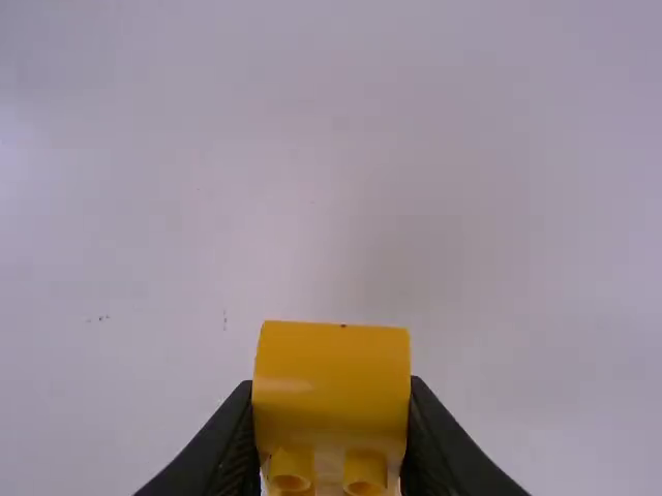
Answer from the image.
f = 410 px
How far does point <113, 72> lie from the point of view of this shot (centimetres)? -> 20.2
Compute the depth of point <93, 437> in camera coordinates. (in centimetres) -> 22.0
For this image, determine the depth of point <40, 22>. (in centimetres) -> 20.2
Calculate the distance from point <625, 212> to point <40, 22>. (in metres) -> 0.301
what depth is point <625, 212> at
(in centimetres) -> 19.0
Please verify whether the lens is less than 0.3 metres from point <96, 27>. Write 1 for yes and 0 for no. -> 1
